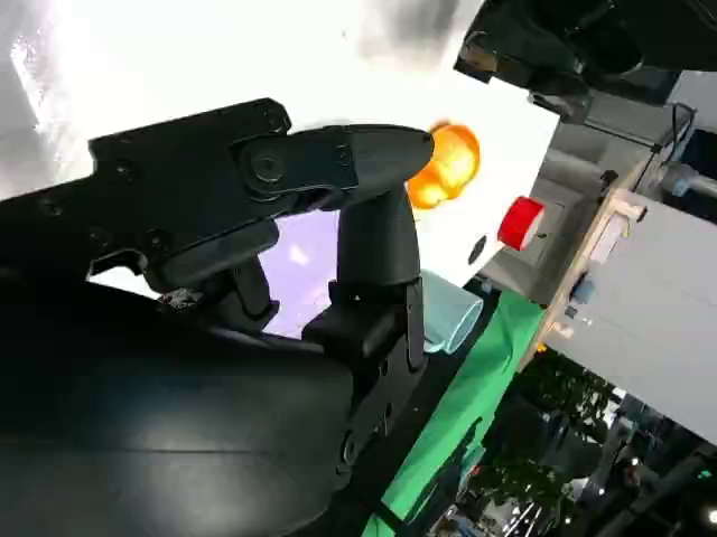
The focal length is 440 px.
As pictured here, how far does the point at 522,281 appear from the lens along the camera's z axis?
2.349m

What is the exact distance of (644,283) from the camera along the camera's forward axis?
2221 millimetres

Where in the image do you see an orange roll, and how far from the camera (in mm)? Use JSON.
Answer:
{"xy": [448, 161], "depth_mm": 413}

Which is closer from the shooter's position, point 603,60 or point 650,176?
point 603,60

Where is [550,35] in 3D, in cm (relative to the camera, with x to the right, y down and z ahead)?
(12.1, -15.0, 27.4)

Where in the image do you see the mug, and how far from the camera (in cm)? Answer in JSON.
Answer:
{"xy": [448, 320], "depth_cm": 49.6}

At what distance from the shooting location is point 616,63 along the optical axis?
10.27 inches

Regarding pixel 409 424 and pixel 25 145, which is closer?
pixel 25 145

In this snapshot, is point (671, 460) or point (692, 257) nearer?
point (692, 257)

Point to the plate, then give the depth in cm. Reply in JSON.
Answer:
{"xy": [309, 264], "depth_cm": 36.3}

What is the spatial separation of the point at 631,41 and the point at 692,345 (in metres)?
2.600

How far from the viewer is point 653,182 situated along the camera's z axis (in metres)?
2.323

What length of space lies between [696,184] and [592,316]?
85.7 centimetres

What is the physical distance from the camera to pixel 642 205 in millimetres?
2018

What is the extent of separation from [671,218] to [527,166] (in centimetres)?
174.1

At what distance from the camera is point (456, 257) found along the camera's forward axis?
0.691 m

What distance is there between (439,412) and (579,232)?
5.173ft

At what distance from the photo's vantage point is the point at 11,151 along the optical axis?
0.564 ft

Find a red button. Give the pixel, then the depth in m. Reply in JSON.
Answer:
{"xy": [519, 222], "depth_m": 0.790}

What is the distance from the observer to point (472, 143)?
1.396 feet

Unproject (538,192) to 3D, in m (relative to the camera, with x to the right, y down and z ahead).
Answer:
(0.929, -0.414, 2.267)
